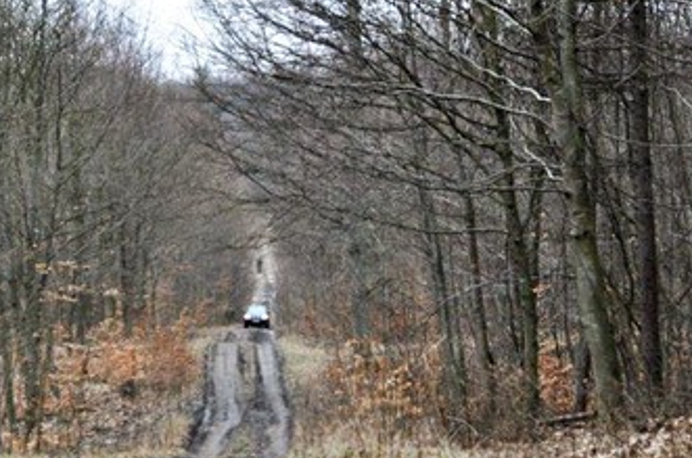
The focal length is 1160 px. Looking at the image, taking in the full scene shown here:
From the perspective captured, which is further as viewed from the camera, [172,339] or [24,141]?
[172,339]

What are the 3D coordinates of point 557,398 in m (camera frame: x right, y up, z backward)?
(4.46, -3.58, -24.11)

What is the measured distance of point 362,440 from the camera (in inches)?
545

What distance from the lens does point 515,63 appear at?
18.6 metres

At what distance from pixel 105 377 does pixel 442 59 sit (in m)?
20.9

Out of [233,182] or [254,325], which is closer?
[233,182]

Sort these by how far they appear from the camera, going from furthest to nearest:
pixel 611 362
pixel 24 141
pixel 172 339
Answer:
1. pixel 172 339
2. pixel 24 141
3. pixel 611 362

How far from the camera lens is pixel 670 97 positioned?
21198 millimetres

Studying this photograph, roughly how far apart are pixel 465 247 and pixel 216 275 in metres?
39.4

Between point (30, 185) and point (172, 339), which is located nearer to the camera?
point (30, 185)

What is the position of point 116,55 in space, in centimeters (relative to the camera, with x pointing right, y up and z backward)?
(-682, 510, -3529)

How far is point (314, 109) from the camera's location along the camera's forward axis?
18.4 metres

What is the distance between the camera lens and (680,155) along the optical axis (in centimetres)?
2186

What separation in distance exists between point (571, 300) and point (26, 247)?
11962mm

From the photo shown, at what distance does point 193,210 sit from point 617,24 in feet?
108

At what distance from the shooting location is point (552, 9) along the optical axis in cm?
1483

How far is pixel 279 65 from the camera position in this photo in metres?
18.1

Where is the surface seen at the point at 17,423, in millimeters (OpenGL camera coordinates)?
(-7225, -4293, -25414)

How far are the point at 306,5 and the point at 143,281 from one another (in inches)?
1092

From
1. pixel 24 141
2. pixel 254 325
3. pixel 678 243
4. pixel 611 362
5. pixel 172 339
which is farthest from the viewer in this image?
pixel 254 325

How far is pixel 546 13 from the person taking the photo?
14144mm

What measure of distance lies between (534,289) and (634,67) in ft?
12.3

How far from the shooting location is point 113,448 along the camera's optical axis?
22768 mm
